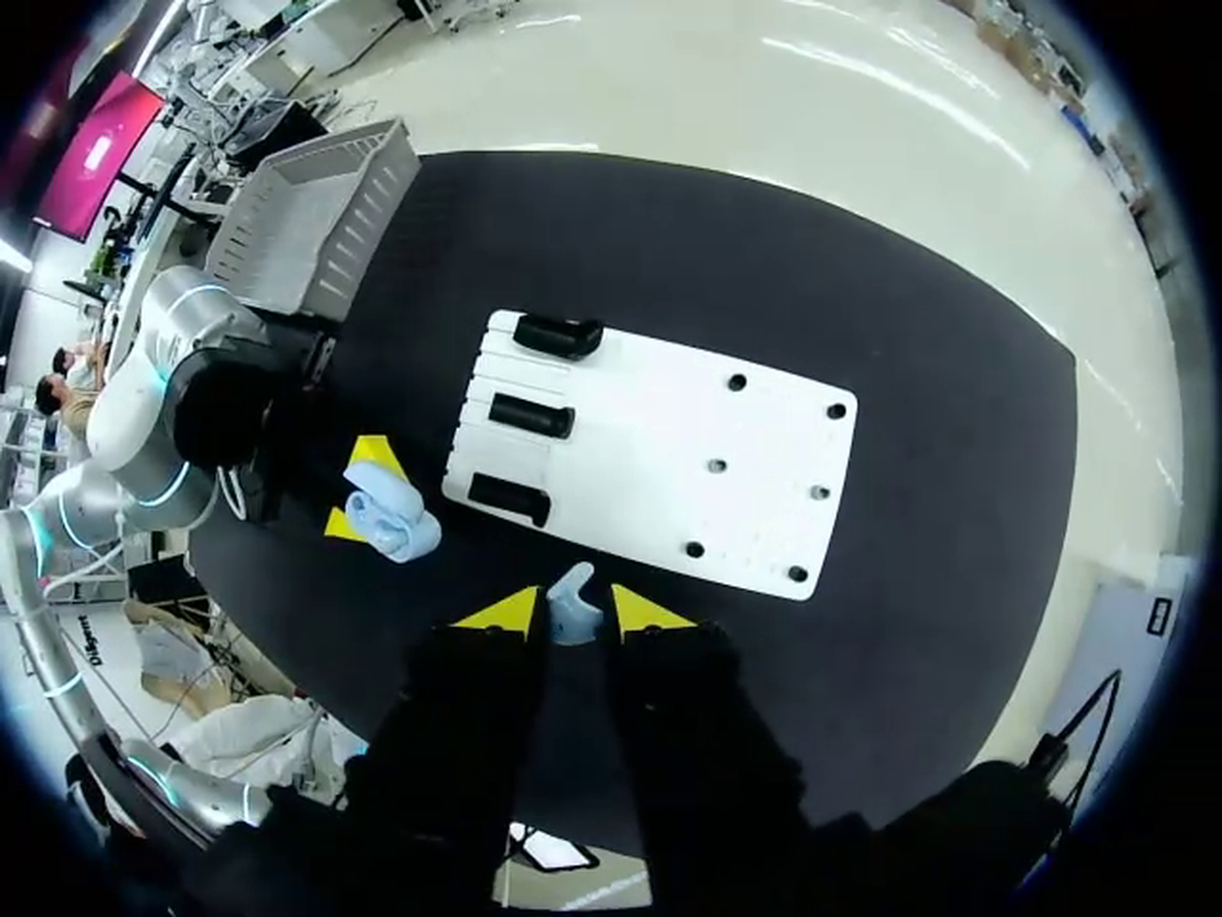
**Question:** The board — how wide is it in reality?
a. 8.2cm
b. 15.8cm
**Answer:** b

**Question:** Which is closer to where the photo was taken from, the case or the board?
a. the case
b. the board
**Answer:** a

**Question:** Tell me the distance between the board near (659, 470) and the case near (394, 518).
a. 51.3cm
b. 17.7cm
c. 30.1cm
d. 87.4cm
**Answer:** b

